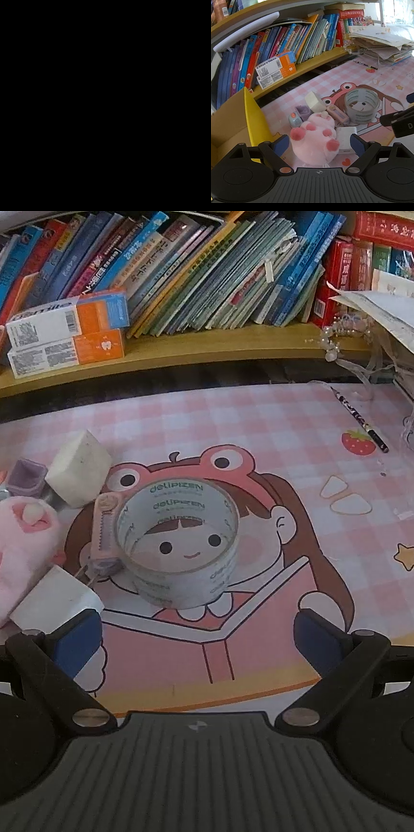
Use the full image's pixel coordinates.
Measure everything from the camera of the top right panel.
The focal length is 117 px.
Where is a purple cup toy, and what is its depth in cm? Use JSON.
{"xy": [302, 111], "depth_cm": 26.7}
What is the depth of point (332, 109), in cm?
28.6
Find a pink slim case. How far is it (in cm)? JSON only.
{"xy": [337, 114], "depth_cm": 27.4}
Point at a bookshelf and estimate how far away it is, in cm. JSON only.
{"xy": [304, 67], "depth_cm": 43.1}
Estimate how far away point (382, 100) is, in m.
0.296
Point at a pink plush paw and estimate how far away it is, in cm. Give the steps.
Position in the image: (316, 140)
Opposite edges: (292, 145), (336, 135)
Size in the image = sqrt((336 - 292)**2 + (145 - 135)**2) = 45 px
Physical size ~ 7.6 cm
Depth = focal length * physical size / size in the image = 117 * 7.6 / 45 = 19.8 cm
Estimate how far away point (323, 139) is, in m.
0.183
